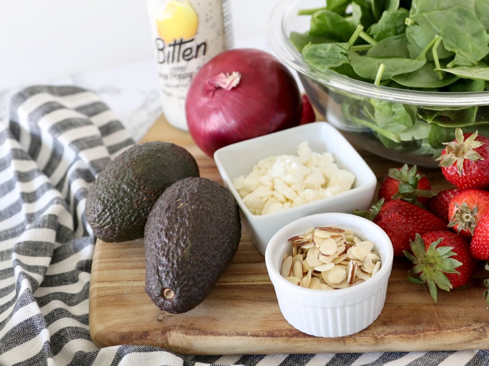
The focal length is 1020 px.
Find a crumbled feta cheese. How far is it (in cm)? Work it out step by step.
Location: (292, 180)
Edges: (239, 191), (352, 173)
Size in the image = √((352 - 239)² + (191 - 173)²) = 114 px
Actual size ≈ 8.0 cm
Distance = focal length · actual size / size in the image = 1020 · 8.0 / 114 = 71.6 cm
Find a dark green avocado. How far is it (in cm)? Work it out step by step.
Location: (188, 243)
Edges: (166, 311), (209, 180)
Size in the image = √((209 - 166)² + (311 - 180)²) = 138 px
Actual size ≈ 8.6 cm
Distance = focal length · actual size / size in the image = 1020 · 8.6 / 138 = 63.6 cm
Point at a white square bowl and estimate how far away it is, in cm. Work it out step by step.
Location: (289, 145)
Edges: (224, 180), (372, 171)
Size in the image = √((372 - 224)² + (180 - 171)²) = 148 px
Actual size ≈ 10.7 cm
Distance = focal length · actual size / size in the image = 1020 · 10.7 / 148 = 73.7 cm
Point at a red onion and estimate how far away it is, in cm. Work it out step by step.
Location: (240, 98)
Edges: (186, 119), (293, 79)
Size in the image = √((293 - 186)² + (119 - 79)²) = 114 px
Actual size ≈ 8.6 cm
Distance = focal length · actual size / size in the image = 1020 · 8.6 / 114 = 76.9 cm
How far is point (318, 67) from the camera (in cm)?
71.6
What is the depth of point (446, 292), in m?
0.662
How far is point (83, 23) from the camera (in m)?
0.969
